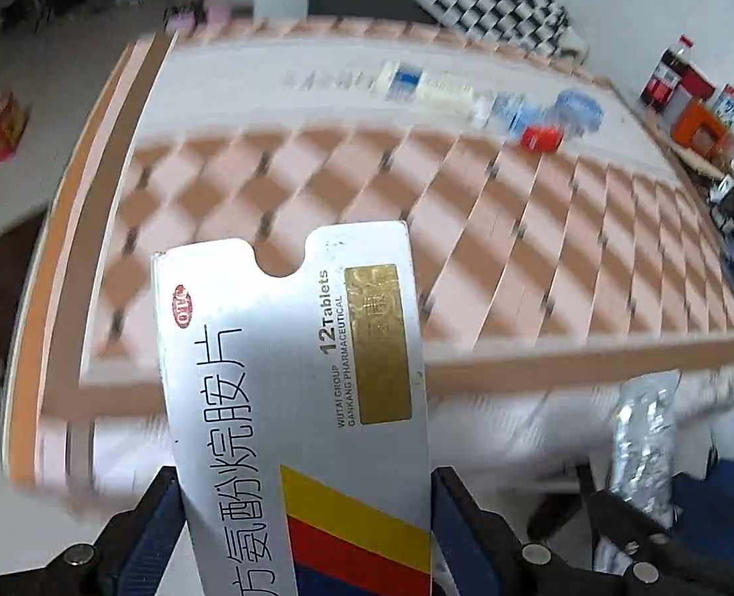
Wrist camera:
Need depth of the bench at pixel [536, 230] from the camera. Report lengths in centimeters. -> 41.6 centimeters
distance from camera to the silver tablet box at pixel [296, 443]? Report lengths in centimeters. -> 9.0 centimeters
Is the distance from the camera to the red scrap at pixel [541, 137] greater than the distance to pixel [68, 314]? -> yes
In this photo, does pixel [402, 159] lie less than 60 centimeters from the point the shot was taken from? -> yes
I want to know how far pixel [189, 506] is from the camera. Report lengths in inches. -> 3.3 inches
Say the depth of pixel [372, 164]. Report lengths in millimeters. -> 422 millimeters
